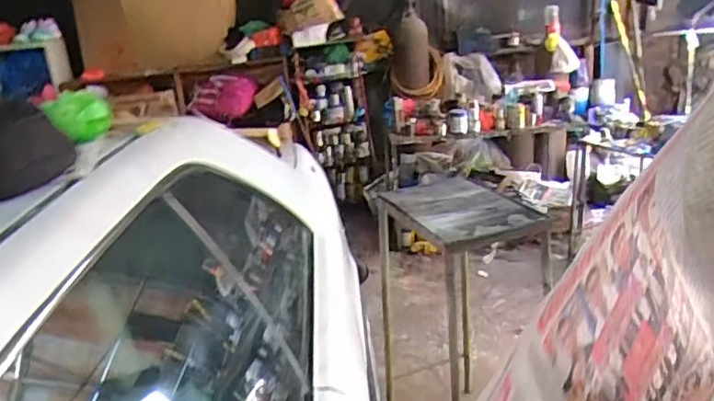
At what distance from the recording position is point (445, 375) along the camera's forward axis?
100.14 inches

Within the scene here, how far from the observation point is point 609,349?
325mm

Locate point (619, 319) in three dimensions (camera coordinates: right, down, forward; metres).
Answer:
(0.150, 0.068, 0.332)

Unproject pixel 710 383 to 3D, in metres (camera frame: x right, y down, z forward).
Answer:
(0.244, 0.127, 0.402)

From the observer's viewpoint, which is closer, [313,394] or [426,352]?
[313,394]

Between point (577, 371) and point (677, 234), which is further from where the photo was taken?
point (677, 234)

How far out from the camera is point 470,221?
5.600 feet

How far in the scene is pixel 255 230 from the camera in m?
2.635

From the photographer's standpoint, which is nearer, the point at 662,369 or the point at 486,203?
the point at 662,369

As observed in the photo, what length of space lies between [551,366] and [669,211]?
0.168m

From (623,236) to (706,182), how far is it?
13.0 centimetres

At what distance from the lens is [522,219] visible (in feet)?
5.479

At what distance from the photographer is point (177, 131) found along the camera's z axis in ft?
3.651

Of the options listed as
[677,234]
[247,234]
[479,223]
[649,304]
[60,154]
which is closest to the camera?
[649,304]

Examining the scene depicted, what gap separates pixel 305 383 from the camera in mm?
1042

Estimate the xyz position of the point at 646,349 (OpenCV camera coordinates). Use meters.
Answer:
(0.173, 0.089, 0.349)

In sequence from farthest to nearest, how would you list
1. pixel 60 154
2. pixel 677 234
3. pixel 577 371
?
1. pixel 60 154
2. pixel 677 234
3. pixel 577 371

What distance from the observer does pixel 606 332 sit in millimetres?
324

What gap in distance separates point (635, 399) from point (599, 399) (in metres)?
0.038

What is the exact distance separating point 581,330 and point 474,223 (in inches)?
53.80

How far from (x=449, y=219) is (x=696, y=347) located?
1.316 m

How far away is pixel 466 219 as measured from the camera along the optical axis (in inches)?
67.22

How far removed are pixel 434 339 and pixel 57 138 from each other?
2359mm
